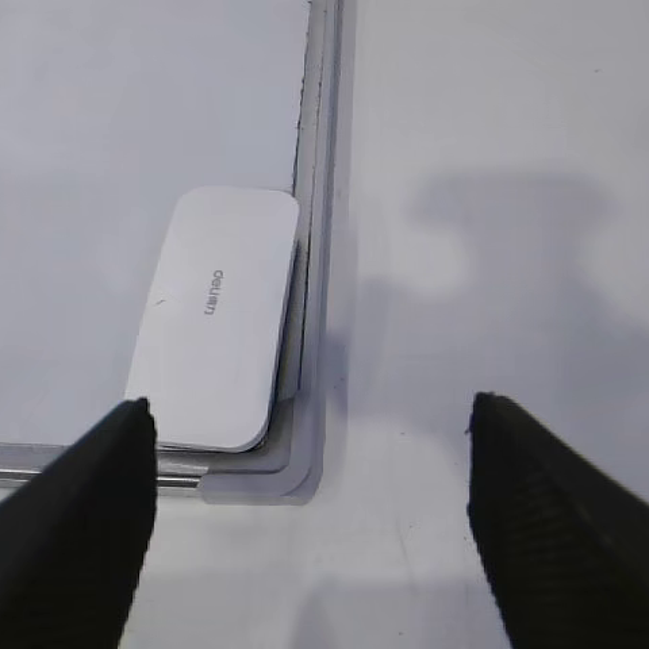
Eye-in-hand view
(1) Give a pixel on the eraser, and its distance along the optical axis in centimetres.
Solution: (219, 315), 28.8 cm
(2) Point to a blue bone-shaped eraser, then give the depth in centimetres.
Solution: I don't see a blue bone-shaped eraser.
